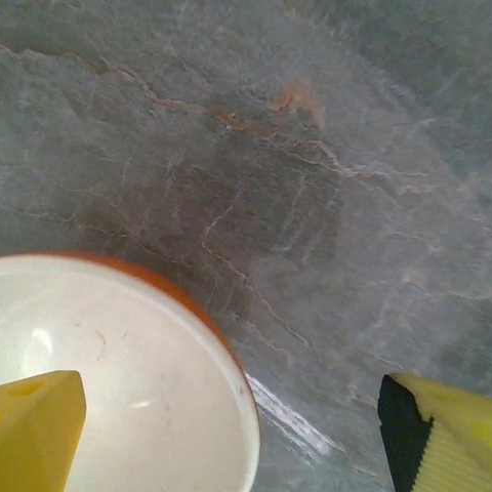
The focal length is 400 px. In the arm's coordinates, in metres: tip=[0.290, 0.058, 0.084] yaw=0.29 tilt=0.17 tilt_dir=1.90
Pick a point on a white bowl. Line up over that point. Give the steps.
White bowl: pixel (129, 451)
Going straight down, the gripper lands at: (227, 355)
Offset right in the picture ~ -0.039 m
Offset up in the picture ~ -0.057 m
Picture right, in the arm's axes = (cos(yaw), sin(yaw)) = (cos(0.29), sin(0.29)) = (0.958, 0.286)
Picture up, in the arm's axes = (-sin(yaw), cos(yaw)) = (-0.286, 0.958)
Move = offset right * picture right + offset up * picture up = -0.039 * (0.958, 0.286) + (-0.057) * (-0.286, 0.958) = (-0.021, -0.066) m
Goal = tip + move = (0.290, 0.058) + (-0.021, -0.066) = (0.269, -0.008) m
Length of the move = sqrt((-0.021)**2 + (-0.066)**2) = 0.069 m
Lined up before the move (within 0.02 m)? 0.069 >= 0.02, so no
